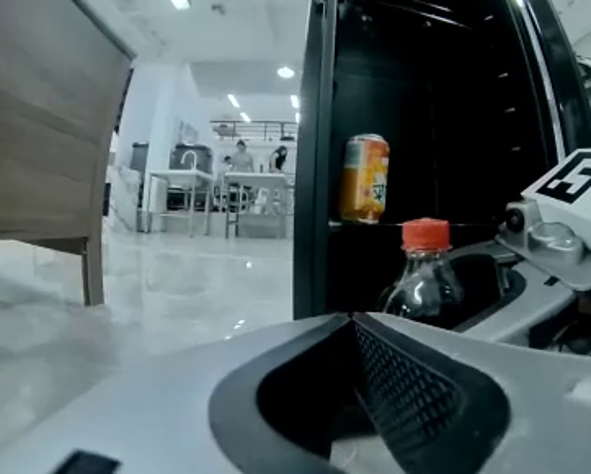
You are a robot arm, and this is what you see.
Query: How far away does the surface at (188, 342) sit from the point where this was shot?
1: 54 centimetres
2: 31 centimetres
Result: 1
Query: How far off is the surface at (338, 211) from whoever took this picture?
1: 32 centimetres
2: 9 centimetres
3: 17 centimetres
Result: 1
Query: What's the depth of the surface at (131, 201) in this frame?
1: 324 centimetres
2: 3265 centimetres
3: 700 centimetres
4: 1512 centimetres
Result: 1
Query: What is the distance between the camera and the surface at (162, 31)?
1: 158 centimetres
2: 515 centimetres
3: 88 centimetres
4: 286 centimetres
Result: 4
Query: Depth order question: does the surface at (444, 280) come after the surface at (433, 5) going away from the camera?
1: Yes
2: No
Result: 2
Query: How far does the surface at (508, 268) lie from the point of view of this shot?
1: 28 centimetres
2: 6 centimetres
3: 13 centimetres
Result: 3
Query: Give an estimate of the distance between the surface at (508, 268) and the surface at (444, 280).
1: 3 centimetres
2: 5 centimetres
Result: 2
